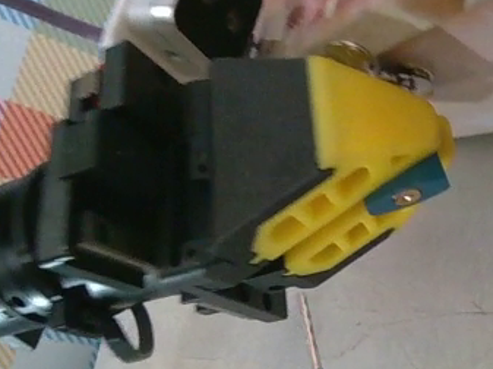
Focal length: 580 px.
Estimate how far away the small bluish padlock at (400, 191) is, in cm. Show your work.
Real span ≈ 2.4 cm
Edges: (366, 208), (443, 170)
Span in the image = √((443 − 366)² + (208 − 170)²) = 86 px
Depth = focal length × real span / span in the image = 580 × 2.4 / 86 = 16.2 cm
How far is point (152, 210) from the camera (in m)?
0.168
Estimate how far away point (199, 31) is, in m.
0.198
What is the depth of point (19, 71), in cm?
66.7
